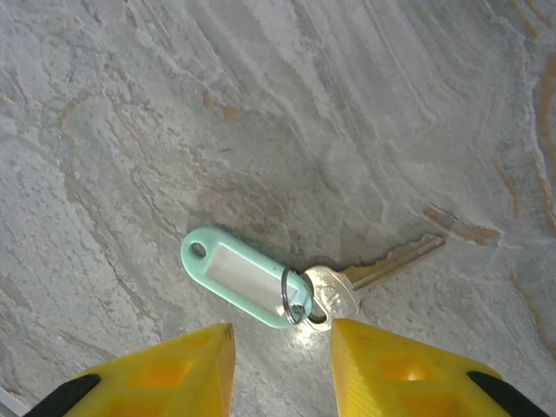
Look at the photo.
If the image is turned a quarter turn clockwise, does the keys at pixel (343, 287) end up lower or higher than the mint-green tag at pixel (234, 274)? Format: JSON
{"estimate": "lower"}
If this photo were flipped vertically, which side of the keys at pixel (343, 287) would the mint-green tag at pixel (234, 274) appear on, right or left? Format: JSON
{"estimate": "left"}
